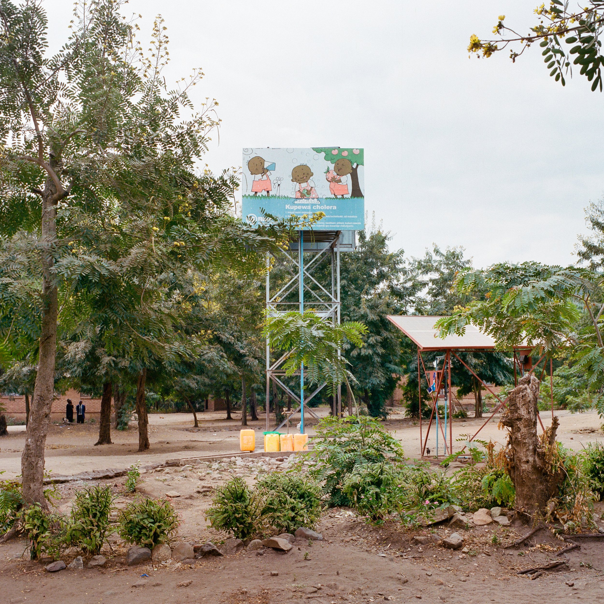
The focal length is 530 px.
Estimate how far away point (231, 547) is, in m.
5.28
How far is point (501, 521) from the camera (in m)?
5.96
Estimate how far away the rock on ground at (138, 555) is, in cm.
508.6
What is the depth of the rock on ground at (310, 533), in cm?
559.0
